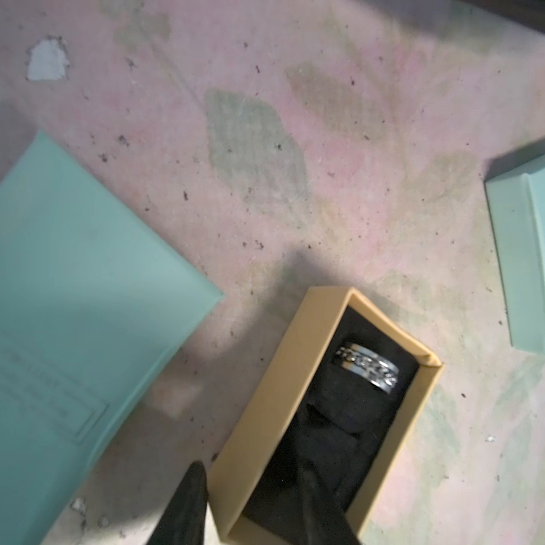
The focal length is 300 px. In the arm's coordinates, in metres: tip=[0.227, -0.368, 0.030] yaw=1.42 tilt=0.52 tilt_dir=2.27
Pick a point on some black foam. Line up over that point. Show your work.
Black foam: pixel (334, 425)
Where the gripper would land: (251, 465)
Gap right in the image ≈ 0.027 m
Gap up in the image ≈ 0.009 m
Image right, in the arm's axes = (cos(yaw), sin(yaw)) = (cos(1.42), sin(1.42)) = (0.150, 0.989)
Image up, in the arm's axes = (-sin(yaw), cos(yaw)) = (-0.989, 0.150)
Move = gap right × image right + gap up × image up = 0.027 × (0.150, 0.989) + 0.009 × (-0.989, 0.150) = (-0.005, 0.028) m
Target = tip + move = (0.227, -0.368) + (-0.005, 0.028) = (0.222, -0.340) m
Distance to move = √((-0.005)² + 0.028²) = 0.028 m
Lined up to begin with (within 0.02 m)? 0.028 ≥ 0.02, so no
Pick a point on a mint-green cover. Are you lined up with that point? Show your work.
Mint-green cover: pixel (14, 331)
Where the gripper would land: (251, 465)
Gap right in the image ≈ -0.057 m
Gap up in the image ≈ 0.046 m
Image right, in the arm's axes = (cos(yaw), sin(yaw)) = (cos(1.42), sin(1.42)) = (0.150, 0.989)
Image up, in the arm's axes = (-sin(yaw), cos(yaw)) = (-0.989, 0.150)
Move = gap right × image right + gap up × image up = -0.057 × (0.150, 0.989) + 0.046 × (-0.989, 0.150) = (-0.054, -0.049) m
Target = tip + move = (0.227, -0.368) + (-0.054, -0.049) = (0.173, -0.417) m
Distance to move = √((-0.054)² + (-0.049)²) = 0.073 m
Lined up (within 0.02 m)? 0.073 ≥ 0.02, so no
